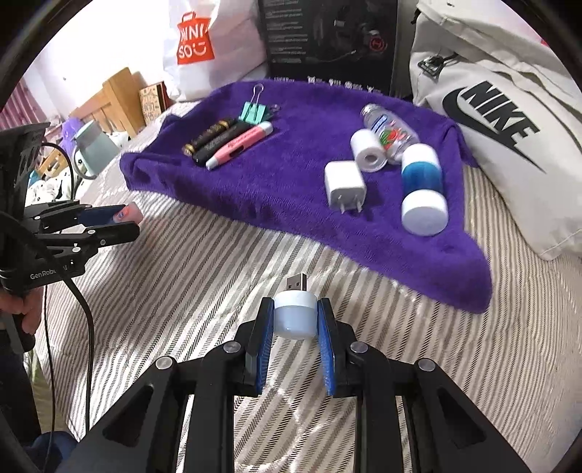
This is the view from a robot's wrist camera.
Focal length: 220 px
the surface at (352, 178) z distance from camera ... 15.6 cm
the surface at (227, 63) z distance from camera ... 26.7 cm
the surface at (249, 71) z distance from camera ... 29.9 cm
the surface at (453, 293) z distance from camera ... 12.1 cm
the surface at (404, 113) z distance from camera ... 21.1 cm
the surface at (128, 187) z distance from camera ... 23.0 cm
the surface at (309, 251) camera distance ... 16.4 cm
